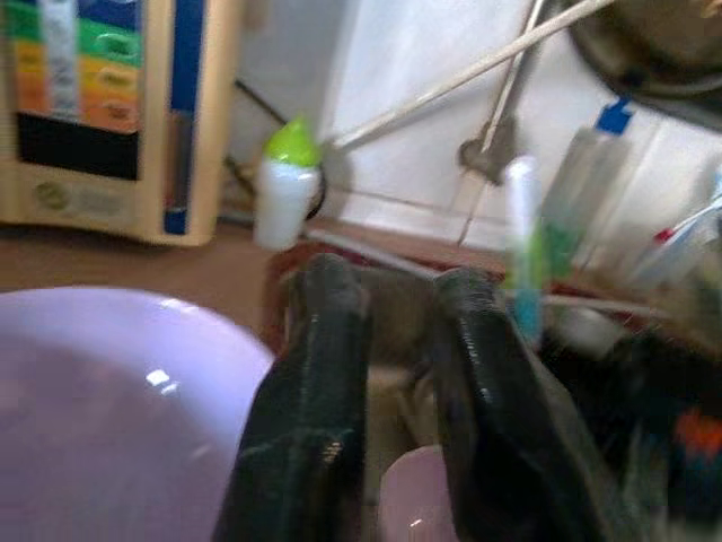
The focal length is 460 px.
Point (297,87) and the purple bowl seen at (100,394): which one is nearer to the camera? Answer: The purple bowl seen at (100,394) is closest.
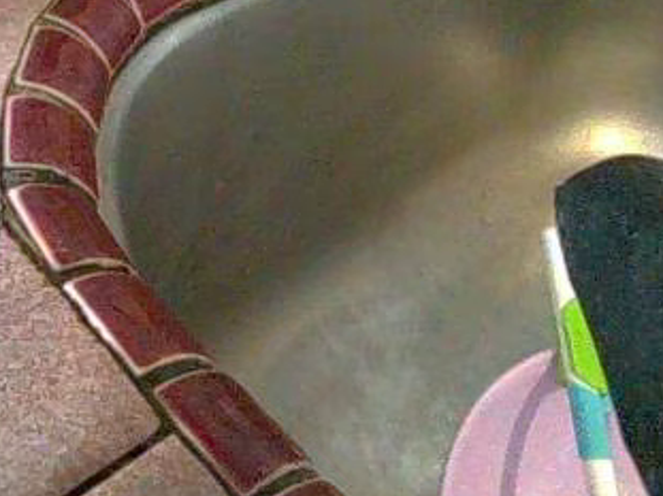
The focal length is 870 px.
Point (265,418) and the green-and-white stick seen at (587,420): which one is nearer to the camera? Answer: Point (265,418) is closest.
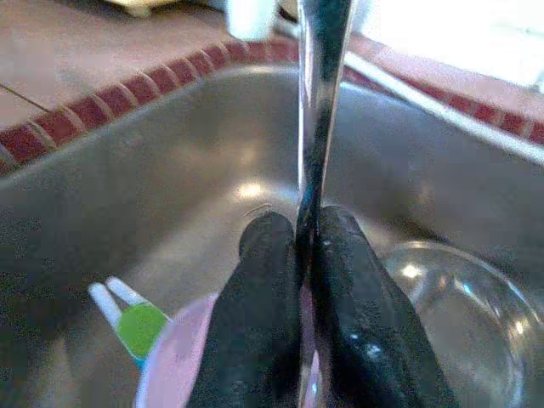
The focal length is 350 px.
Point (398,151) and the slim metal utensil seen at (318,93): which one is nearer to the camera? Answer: The slim metal utensil seen at (318,93) is closest.
